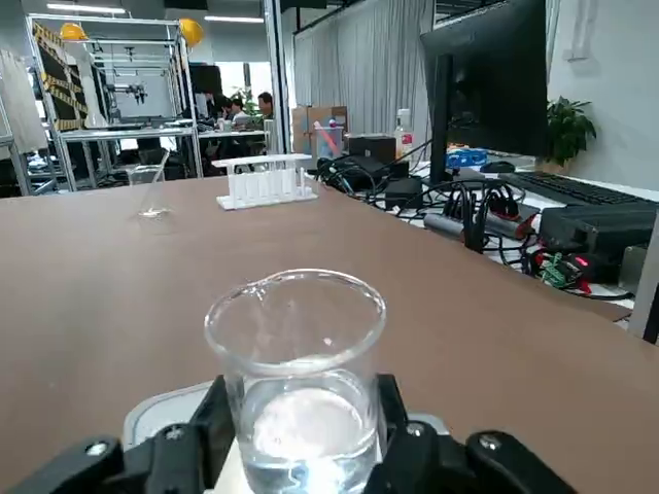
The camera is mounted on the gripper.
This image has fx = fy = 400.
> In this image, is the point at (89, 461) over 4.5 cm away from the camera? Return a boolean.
true
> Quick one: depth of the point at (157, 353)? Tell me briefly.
36.4 cm.
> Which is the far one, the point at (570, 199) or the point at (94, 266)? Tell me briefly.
Probably the point at (570, 199).
